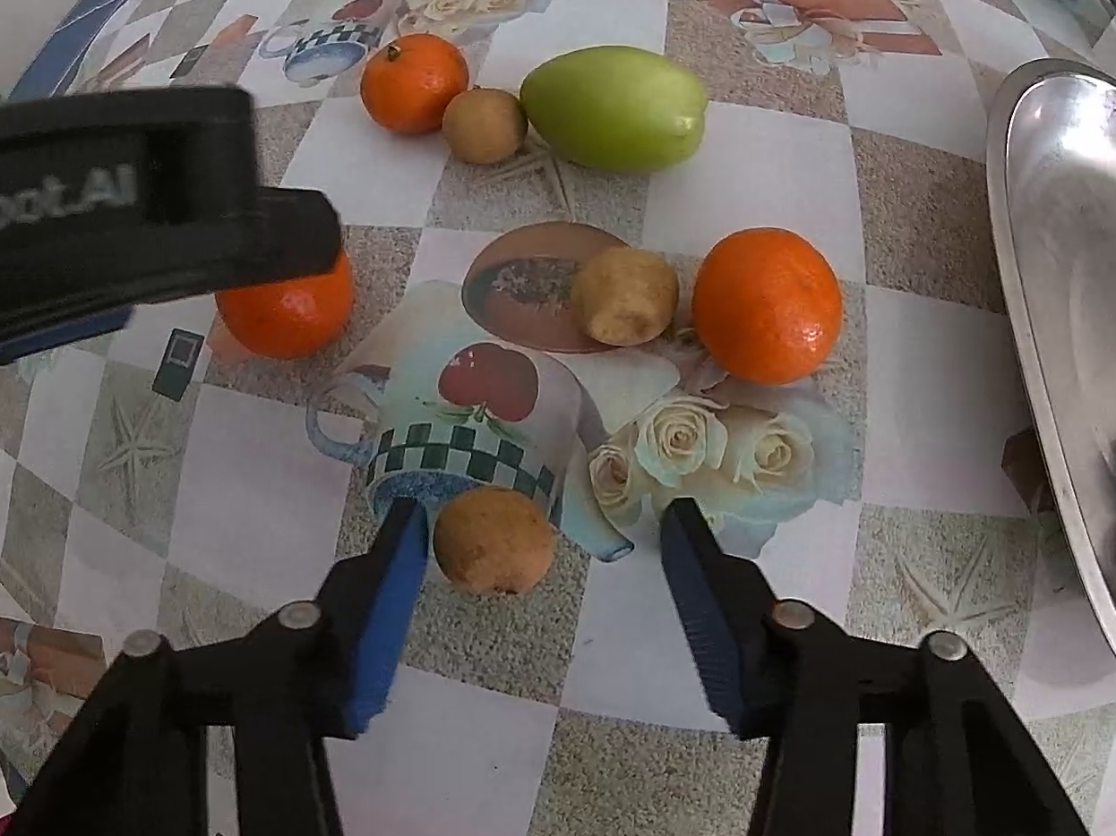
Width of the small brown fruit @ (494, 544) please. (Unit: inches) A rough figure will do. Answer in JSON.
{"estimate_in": 1}
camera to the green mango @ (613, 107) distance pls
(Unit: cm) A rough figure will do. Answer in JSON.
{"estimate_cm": 13}
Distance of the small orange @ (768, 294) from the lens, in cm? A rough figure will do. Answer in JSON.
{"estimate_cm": 11}
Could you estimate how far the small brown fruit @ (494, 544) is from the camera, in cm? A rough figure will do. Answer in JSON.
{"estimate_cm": 11}
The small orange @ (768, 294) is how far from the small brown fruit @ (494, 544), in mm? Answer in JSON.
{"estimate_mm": 78}
